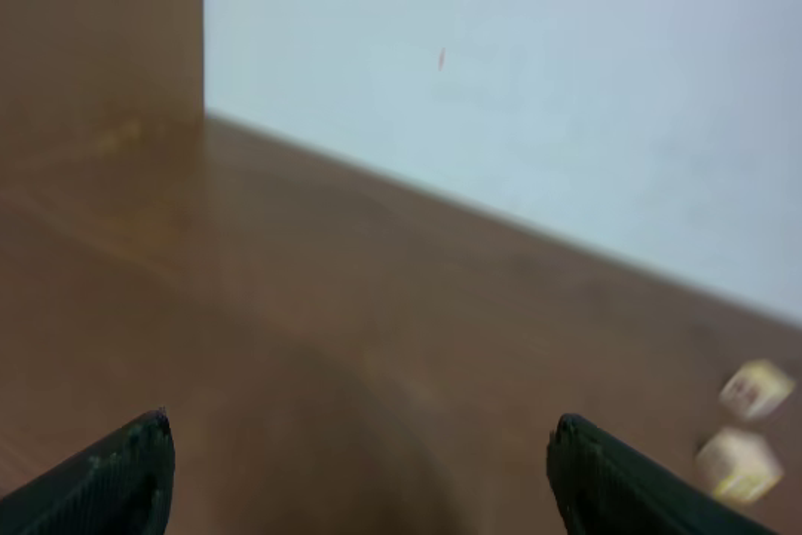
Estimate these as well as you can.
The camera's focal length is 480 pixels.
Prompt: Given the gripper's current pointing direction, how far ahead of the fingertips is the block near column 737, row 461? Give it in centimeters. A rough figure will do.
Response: 17

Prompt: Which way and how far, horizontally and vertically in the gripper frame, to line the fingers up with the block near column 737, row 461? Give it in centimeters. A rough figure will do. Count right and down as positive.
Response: [26, 20]

